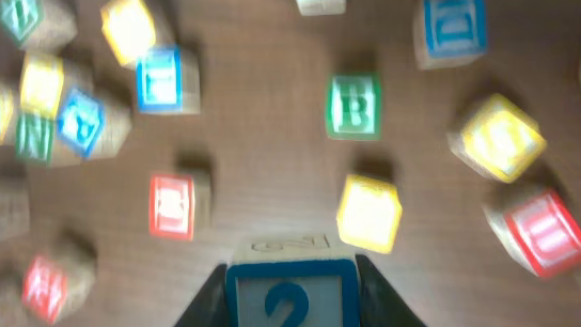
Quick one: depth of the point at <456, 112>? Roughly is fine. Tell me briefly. Around 217 mm.
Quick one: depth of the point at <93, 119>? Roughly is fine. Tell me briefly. Around 220 mm.
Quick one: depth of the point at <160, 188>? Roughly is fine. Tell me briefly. Around 218 mm.
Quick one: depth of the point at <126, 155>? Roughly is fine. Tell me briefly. Around 252 mm.
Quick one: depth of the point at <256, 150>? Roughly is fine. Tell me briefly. Around 237 mm.
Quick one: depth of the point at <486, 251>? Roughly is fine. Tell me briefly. Around 221 mm.
